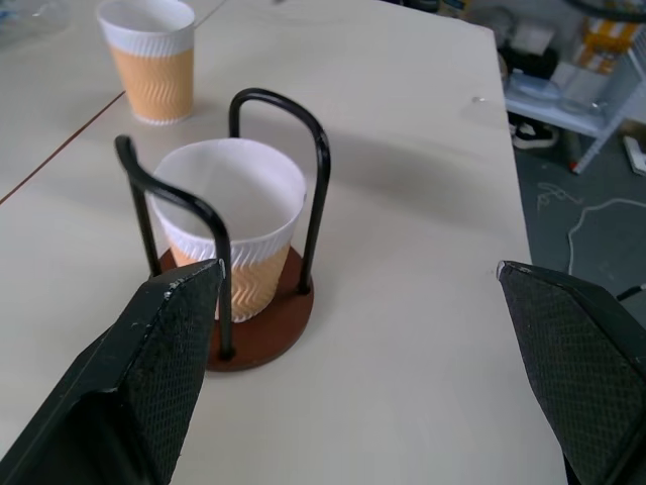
Work out how far point (206, 308) is from the camera's viewpoint. I need it in cm. Leave out the unit.
8.9
How far into the scene is point (627, 466), counting from the camera (cm)? Leave out the unit.
6.2
Work out how far point (425, 373) is from the camera's viewpoint. I need it in cm. Leave out the unit.
24.0
What's the length of the vector from point (502, 96) to point (627, 466) (cm)? Leave out the unit.
50.8
